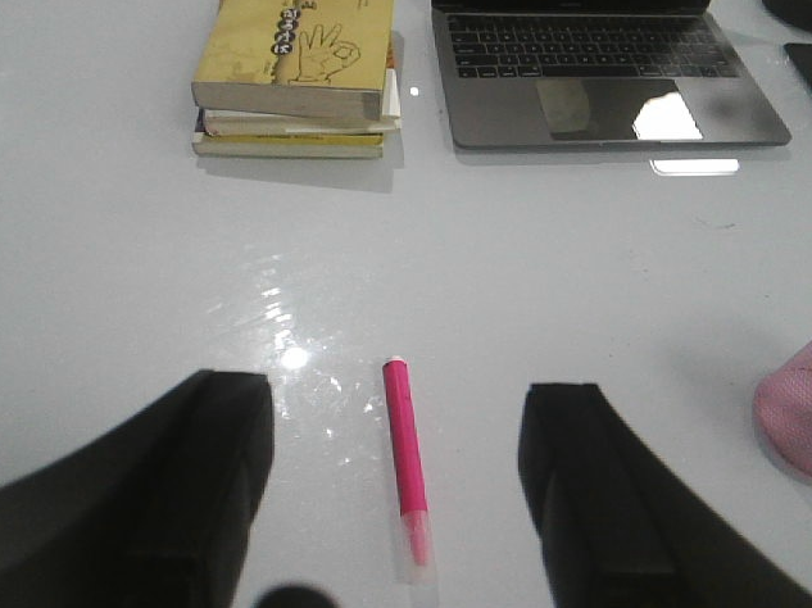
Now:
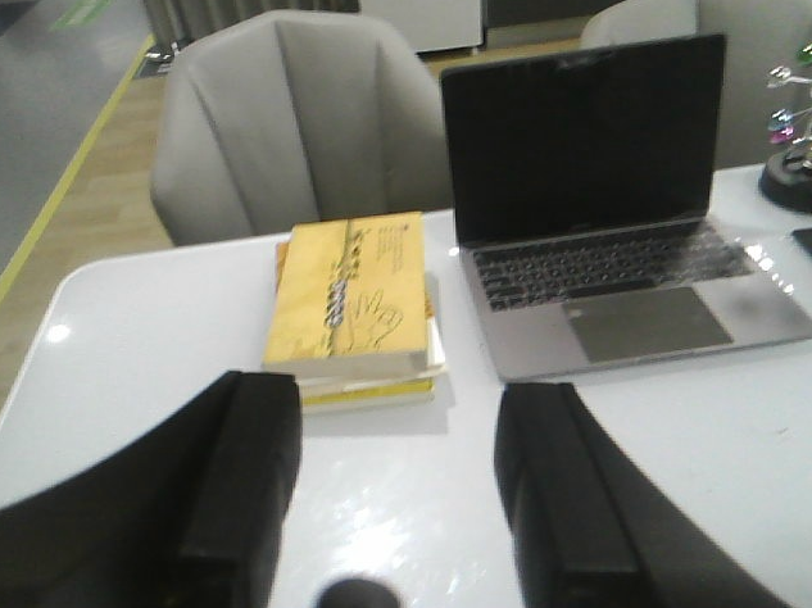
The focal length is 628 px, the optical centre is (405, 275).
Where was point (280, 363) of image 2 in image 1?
[214, 84]
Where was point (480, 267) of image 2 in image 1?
[453, 31]
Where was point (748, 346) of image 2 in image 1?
[716, 144]
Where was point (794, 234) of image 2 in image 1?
[787, 46]
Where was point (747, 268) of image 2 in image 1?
[733, 71]
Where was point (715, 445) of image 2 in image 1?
[662, 231]
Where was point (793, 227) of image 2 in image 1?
[786, 40]
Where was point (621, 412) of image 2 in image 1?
[575, 191]
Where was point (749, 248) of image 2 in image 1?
[740, 52]
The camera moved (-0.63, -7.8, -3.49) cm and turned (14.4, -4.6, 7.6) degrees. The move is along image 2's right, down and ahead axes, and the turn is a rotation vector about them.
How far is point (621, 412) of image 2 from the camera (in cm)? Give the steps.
Match in image 1: (575, 191)
Lens distortion: small
With the camera's turn undone = (575, 191) rotated by (-14.4, 4.6, -7.6) degrees = (627, 324)
Disparity in y = 324 - 412 = -88 px
Pixels from centre = 324 - 275 = 49 px
Depth = (focal length * move down - pixels from centre * move ahead) / disparity = (628 * (-7.8) - 49 * (-3.49)) / (-88) = (-4898.4 - (-171.01)) / (-88) = -4727.39 / (-88) = 53.7 cm
